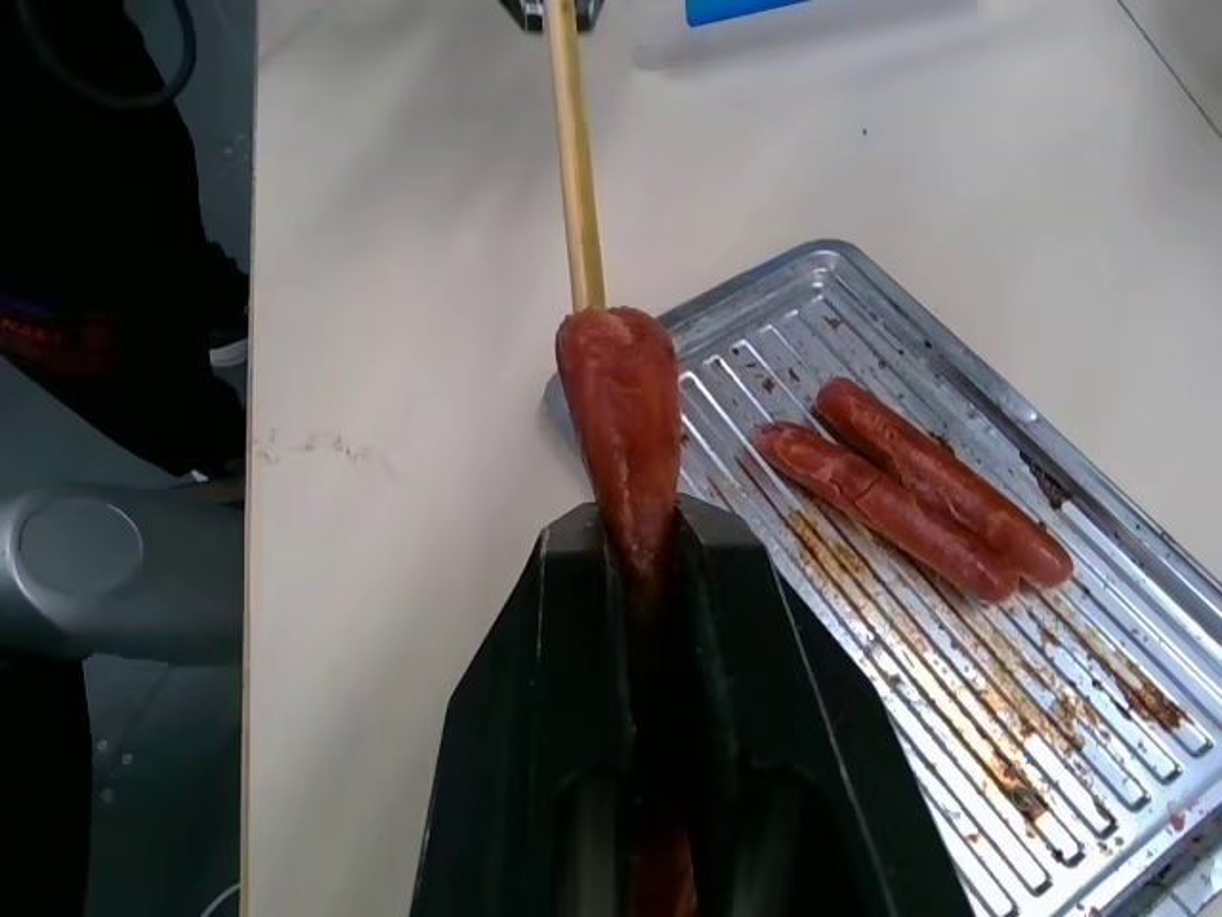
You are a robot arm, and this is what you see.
Q: The wooden skewer at <575, 148> is not as close as the sausage at <905, 453> to which side edge of the photo, left or right? Return JSON.
A: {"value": "right"}
Q: Switching sharp focus from the sausage at <905, 453> to the wooden skewer at <575, 148>, should the focus distance move farther or nearer? Return JSON.
A: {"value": "nearer"}
Q: If an editor dragged the two together until they overlapped, respecting occlusion by depth, which of the sausage at <905, 453> or the wooden skewer at <575, 148> would get covered? Return JSON.
A: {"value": "the sausage"}
Q: Would shifting the sausage at <905, 453> to the left, in the camera's view, reduce its clearance from the wooden skewer at <575, 148>? Return JSON.
A: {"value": "yes"}
Q: If this photo were flipped top-to-bottom, on which side would the ridged silver tray at <1058, 715> appear, left or right? Return JSON.
A: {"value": "right"}
